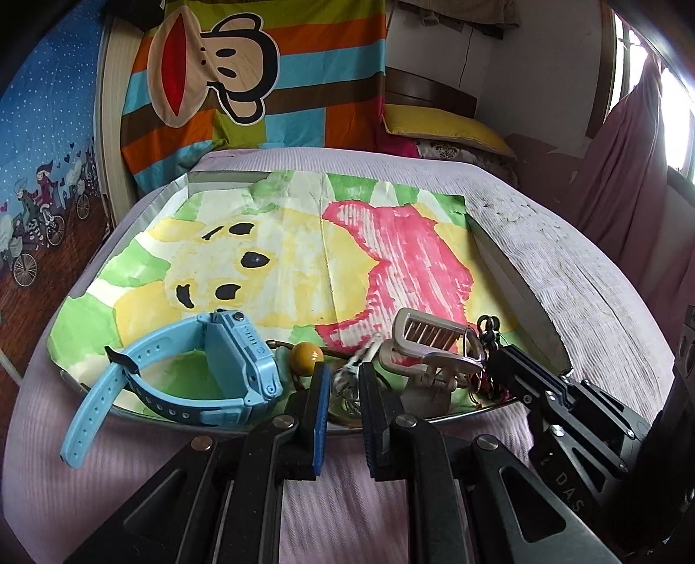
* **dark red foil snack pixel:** no dark red foil snack in view
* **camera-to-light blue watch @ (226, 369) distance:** 108 mm
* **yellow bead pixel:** (306, 354)
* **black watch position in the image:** black watch not visible
